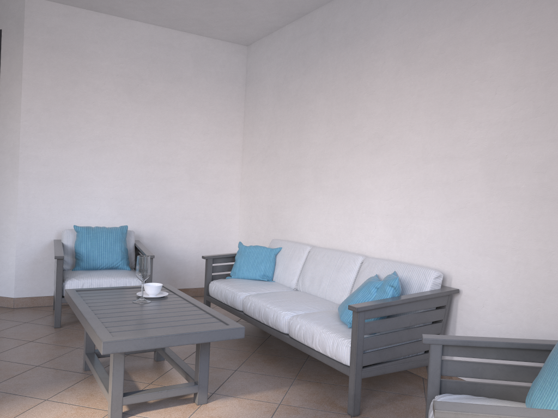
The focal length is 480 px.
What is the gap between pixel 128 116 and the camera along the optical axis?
497 cm

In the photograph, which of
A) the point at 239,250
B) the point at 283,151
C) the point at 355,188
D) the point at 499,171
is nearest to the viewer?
the point at 499,171

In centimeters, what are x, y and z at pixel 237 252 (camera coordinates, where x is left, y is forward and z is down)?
(38, 445, 40)

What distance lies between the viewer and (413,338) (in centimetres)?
279

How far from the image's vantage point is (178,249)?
5303 mm

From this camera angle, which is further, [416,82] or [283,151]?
[283,151]

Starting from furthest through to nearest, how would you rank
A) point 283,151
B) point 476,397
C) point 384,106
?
point 283,151, point 384,106, point 476,397

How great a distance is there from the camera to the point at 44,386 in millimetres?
2779

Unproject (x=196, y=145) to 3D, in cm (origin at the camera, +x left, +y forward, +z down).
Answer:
(91, 535, -71)

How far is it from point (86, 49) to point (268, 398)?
12.4 feet

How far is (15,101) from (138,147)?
1183 mm

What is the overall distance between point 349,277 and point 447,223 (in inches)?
32.2

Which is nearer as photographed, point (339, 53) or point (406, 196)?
point (406, 196)

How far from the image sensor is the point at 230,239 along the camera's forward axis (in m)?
5.62

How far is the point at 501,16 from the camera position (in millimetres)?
2808

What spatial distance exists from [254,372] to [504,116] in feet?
7.22

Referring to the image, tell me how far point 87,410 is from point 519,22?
10.3 feet

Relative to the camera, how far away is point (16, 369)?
119 inches

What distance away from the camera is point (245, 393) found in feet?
9.25

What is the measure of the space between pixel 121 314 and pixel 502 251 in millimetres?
2168

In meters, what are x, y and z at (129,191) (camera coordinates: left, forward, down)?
(1.55, 5.00, -0.18)

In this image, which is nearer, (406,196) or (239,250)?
(406,196)

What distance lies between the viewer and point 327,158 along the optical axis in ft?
13.8
